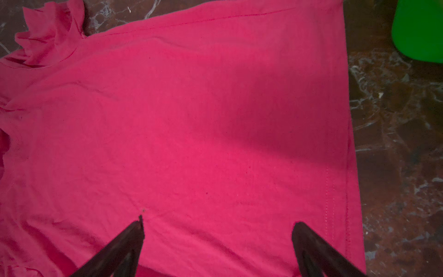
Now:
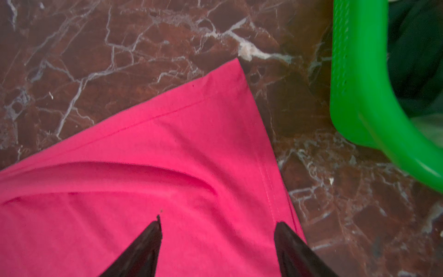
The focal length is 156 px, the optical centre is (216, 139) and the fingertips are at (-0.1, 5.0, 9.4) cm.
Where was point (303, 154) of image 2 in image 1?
[356, 70]
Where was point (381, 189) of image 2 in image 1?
[430, 106]
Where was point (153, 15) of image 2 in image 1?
out of view
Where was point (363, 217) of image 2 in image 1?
[406, 129]
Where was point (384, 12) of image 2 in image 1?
out of view
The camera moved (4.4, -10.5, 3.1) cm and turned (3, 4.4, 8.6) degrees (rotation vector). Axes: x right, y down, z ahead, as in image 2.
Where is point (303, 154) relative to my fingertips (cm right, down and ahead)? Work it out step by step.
In image 1: (356, 70)
Lens distortion: small
Without the rotation = (356, 70) rotated by (-3, -4.4, -8.6) degrees = (323, 66)
Disparity in y = 66 - 154 = -88 px
Pixels from centre = 66 - 139 = -73 px
Depth = (focal length × move down - pixels from centre × move ahead) / disparity = (156 × (-10.5) - (-73) × 3.1) / (-88) = (-1638 - (-226.3)) / (-88) = -1411.7 / (-88) = 16.0 cm
Right of the camera ≈ 9.0 cm
Down from the camera ≈ 1.4 cm
From the fingertips = (right, down, depth) - fingertips = (9.0, 1.4, 16.0) - (-0.1, 5.0, 9.4) = (9.1, -3.6, 6.6) cm
Between the fingers? no
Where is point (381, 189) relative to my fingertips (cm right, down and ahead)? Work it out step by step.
In image 1: (430, 106)
Lens distortion: small
Without the rotation = (430, 106) rotated by (-3, -4.4, -8.6) degrees = (390, 90)
Disparity in y = 90 - 189 = -99 px
Pixels from centre = 90 - 139 = -49 px
Depth = (focal length × move down - pixels from centre × move ahead) / disparity = (156 × (-10.5) - (-49) × 3.1) / (-99) = (-1638 - (-151.9)) / (-99) = -1486.1 / (-99) = 15.0 cm
Right of the camera ≈ 16.0 cm
Down from the camera ≈ 4.6 cm
From the fingertips = (right, down, depth) - fingertips = (16.0, 4.6, 15.0) - (-0.1, 5.0, 9.4) = (16.1, -0.4, 5.6) cm
Between the fingers? no
